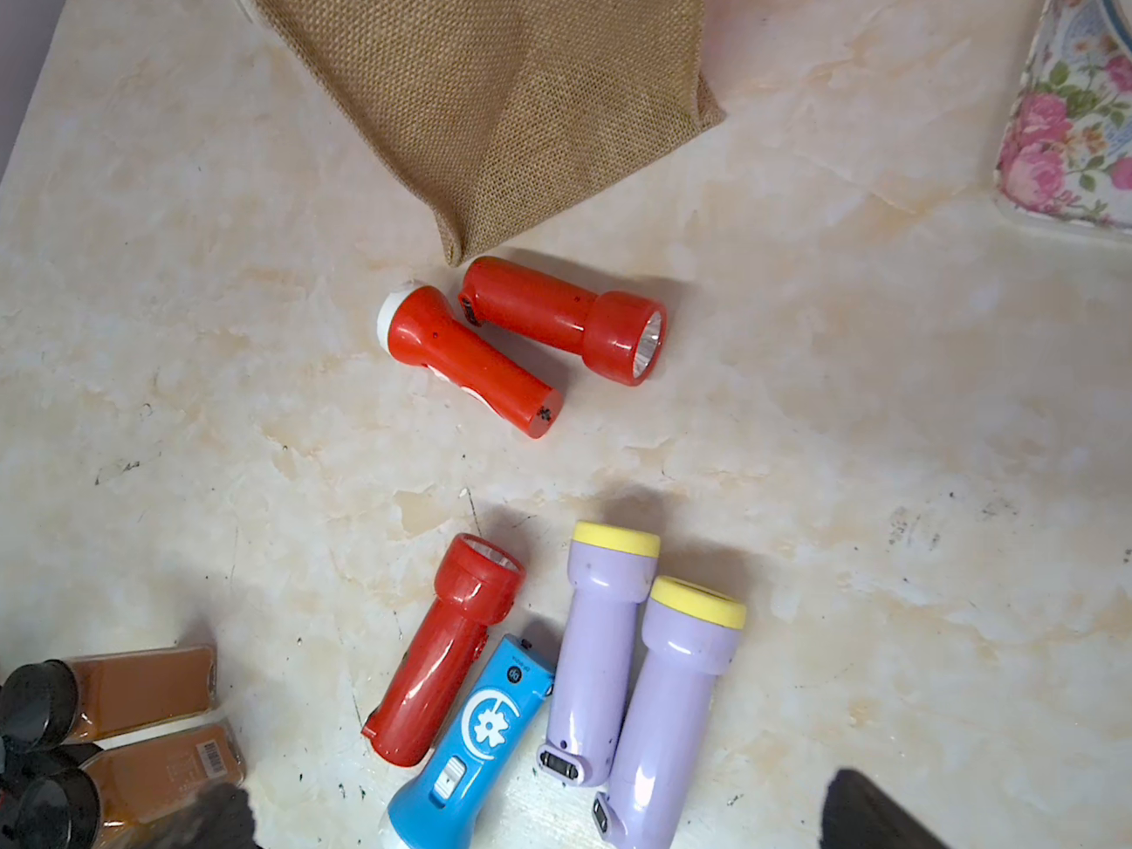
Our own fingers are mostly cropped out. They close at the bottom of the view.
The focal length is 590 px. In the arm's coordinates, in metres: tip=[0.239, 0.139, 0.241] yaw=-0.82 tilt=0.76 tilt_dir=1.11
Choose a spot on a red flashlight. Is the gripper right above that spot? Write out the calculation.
Red flashlight: at (479, 577)
Spot straight below the gripper: (668, 695)
Offset right in the picture ≈ -0.095 m
Offset up in the picture ≈ 0.053 m
Picture right, in the arm's axes = (cos(yaw), sin(yaw)) = (cos(-0.82), sin(-0.82)) = (0.682, -0.731)
Picture up, in the arm's axes = (-sin(yaw), cos(yaw)) = (0.731, 0.682)
Move = offset right × picture right + offset up × picture up = -0.095 × (0.682, -0.731) + 0.053 × (0.731, 0.682) = (-0.026, 0.106) m
New position = tip + move = (0.239, 0.139) + (-0.026, 0.106) = (0.213, 0.245) m
Length of the move = √((-0.026)² + 0.106²) = 0.109 m
Lined up (within 0.02 m)? 0.109 ≥ 0.02, so no
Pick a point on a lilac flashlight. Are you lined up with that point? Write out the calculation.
Lilac flashlight: at (613, 555)
Spot straight below the gripper: (668, 695)
Offset right in the picture ≈ -0.023 m
Offset up in the picture ≈ 0.061 m
Picture right, in the arm's axes = (cos(yaw), sin(yaw)) = (cos(-0.82), sin(-0.82)) = (0.682, -0.731)
Picture up, in the arm's axes = (-sin(yaw), cos(yaw)) = (0.731, 0.682)
Move = offset right × picture right + offset up × picture up = -0.023 × (0.682, -0.731) + 0.061 × (0.731, 0.682) = (0.029, 0.058) m
New position = tip + move = (0.239, 0.139) + (0.029, 0.058) = (0.268, 0.197) m
Length of the move = √(0.029² + 0.058²) = 0.065 m
Lined up (within 0.02 m)? 0.065 ≥ 0.02, so no
